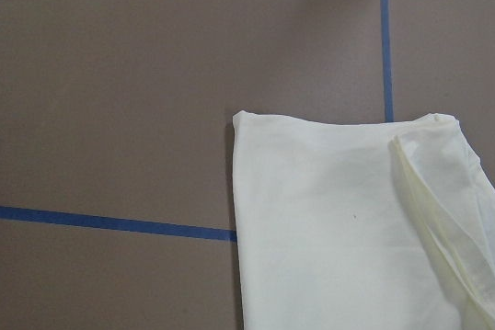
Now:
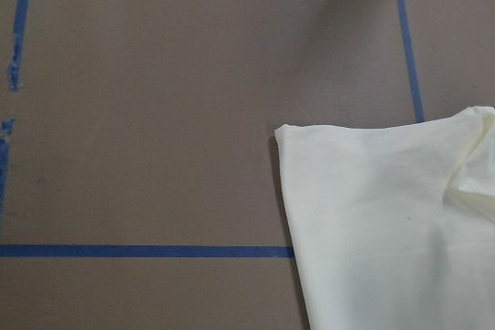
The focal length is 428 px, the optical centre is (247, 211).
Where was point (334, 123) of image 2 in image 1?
[293, 115]
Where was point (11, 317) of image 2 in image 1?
out of view
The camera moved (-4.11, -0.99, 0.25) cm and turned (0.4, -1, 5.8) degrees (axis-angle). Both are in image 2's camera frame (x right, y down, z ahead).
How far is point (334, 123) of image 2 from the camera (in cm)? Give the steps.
Match in image 1: (293, 115)
Lens distortion: small
With the camera's turn undone = (293, 115) rotated by (-0.4, 1, -5.8) degrees = (291, 113)
Shift in x = 291 - 334 = -43 px
Pixels from centre = 291 - 247 = 44 px
Depth = (focal length * move right - pixels from centre * move ahead) / shift = (428 * (-4.11) - 44 * 0.25) / (-43) = (-1759.08 - 11) / (-43) = -1770.08 / (-43) = 41.2 cm
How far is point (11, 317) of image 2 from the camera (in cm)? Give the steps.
Match in image 1: out of view, so can't triangulate
Depth ~ 32.8 cm
